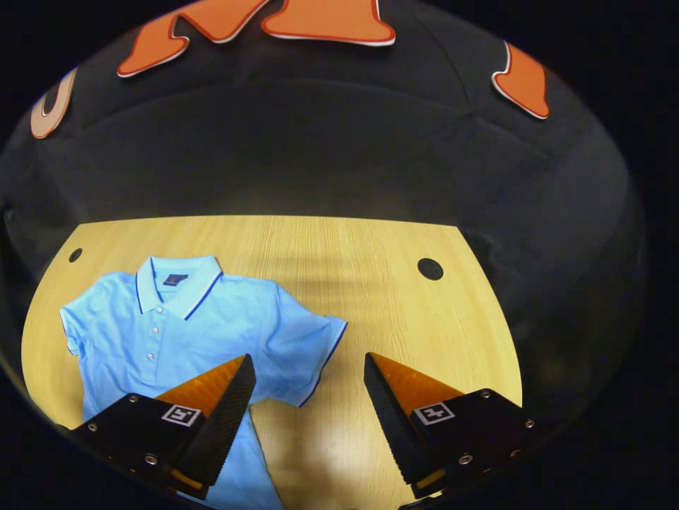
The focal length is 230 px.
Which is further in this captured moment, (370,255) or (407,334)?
(370,255)

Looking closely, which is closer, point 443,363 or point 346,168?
point 443,363

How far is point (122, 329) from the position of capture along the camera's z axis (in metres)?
0.203

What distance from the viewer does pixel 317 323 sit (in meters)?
0.284

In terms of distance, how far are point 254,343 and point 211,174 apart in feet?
1.031

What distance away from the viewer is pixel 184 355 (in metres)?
0.204

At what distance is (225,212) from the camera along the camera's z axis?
0.414m

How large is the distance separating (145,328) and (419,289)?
17.09 inches

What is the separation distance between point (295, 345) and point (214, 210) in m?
0.341

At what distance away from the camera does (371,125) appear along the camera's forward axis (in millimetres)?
268

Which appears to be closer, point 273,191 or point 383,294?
point 383,294

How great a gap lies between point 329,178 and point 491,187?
0.329m

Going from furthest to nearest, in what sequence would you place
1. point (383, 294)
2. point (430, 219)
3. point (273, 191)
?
point (430, 219) > point (273, 191) > point (383, 294)

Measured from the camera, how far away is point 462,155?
1.011 feet

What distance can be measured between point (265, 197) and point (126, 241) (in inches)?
13.31

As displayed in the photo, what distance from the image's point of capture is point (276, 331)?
0.266 metres

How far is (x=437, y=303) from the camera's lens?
0.338 metres

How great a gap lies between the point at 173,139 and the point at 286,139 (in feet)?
0.596

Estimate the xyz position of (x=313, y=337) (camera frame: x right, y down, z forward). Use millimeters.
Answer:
(-30, 119, 269)

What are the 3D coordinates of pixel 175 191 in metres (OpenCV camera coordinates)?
(-0.310, -0.144, 0.336)

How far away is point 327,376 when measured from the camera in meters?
0.237

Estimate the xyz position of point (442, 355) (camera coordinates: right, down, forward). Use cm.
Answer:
(15.3, 15.8, 27.2)

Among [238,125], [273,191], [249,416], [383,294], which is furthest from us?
[273,191]
